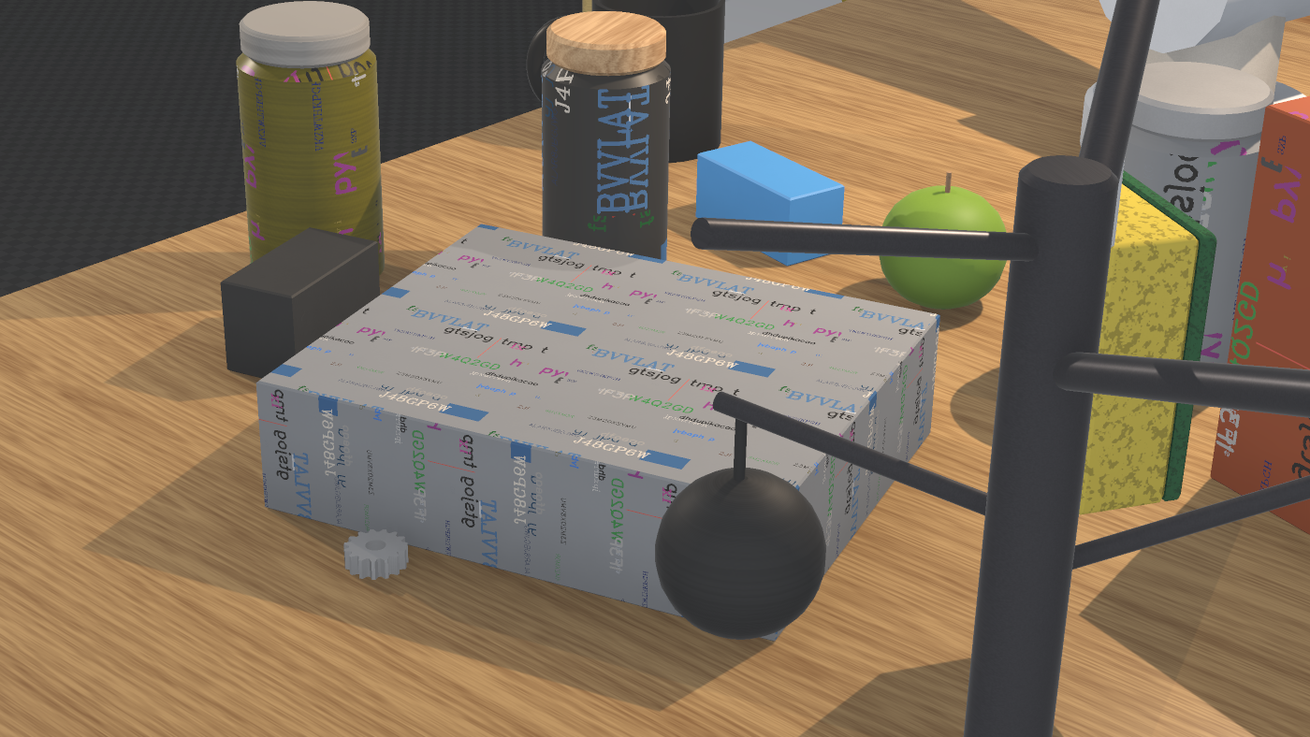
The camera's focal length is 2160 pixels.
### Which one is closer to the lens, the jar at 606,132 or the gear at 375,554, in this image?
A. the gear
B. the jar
A

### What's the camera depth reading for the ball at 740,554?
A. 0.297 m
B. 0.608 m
B

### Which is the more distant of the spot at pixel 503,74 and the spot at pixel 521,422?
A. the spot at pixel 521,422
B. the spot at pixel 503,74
B

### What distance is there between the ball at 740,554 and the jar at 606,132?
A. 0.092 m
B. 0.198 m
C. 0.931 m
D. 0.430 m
D

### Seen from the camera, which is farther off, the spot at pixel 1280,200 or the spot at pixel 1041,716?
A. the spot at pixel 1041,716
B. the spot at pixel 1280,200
B

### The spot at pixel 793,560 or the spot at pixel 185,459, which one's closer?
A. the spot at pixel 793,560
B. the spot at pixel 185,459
A

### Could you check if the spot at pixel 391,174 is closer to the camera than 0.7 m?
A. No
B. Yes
A

